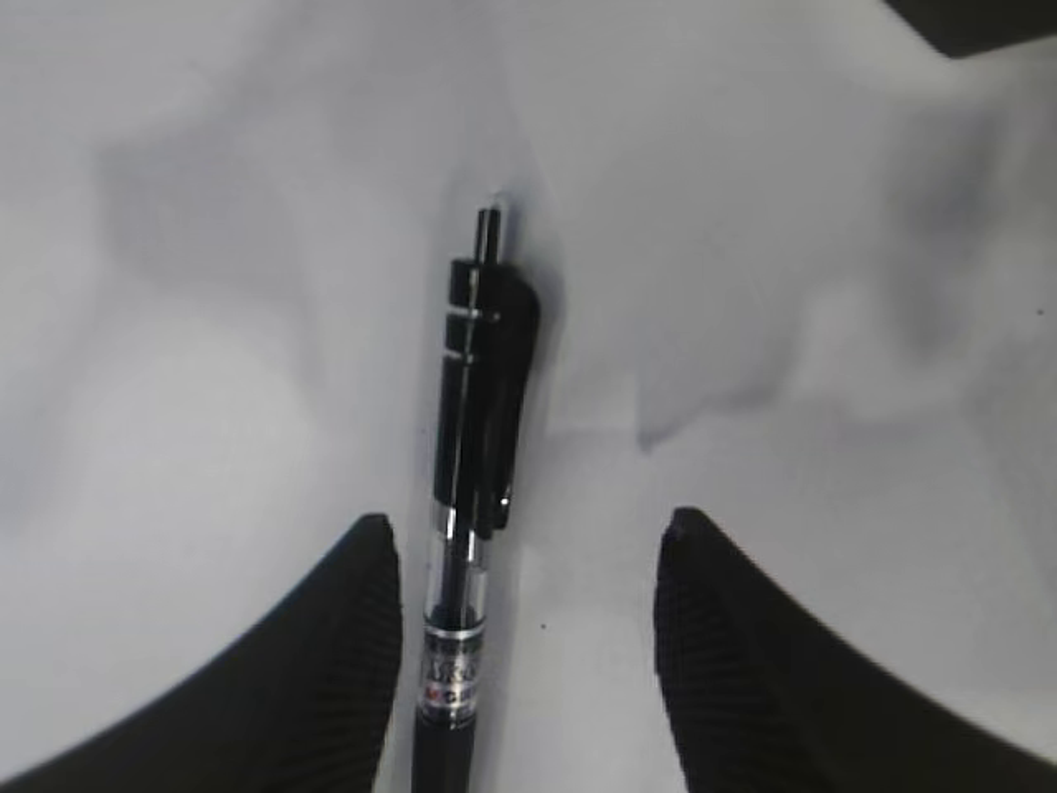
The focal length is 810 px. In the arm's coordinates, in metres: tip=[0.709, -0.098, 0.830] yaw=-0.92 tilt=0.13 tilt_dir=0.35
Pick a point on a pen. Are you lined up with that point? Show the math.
Pen: at (471, 413)
Spot straight below the gripper: (517, 471)
Error right in the picture ≈ -0.007 m
Error up in the picture ≈ 0.012 m
Picture right, in the arm's axes = (cos(yaw), sin(yaw)) = (cos(-0.92), sin(-0.92)) = (0.606, -0.796)
Picture up, in the arm's axes = (-sin(yaw), cos(yaw)) = (0.796, 0.606)
Move = error right · picture right + error up · picture up = -0.007 · (0.606, -0.796) + 0.012 · (0.796, 0.606) = (0.005, 0.013) m
Goal = tip + move = (0.709, -0.098) + (0.005, 0.013) = (0.714, -0.085) m
Distance to move = √(0.005² + 0.013²) = 0.014 m
Lined up (within 0.02 m)? 0.014 < 0.02, so yes
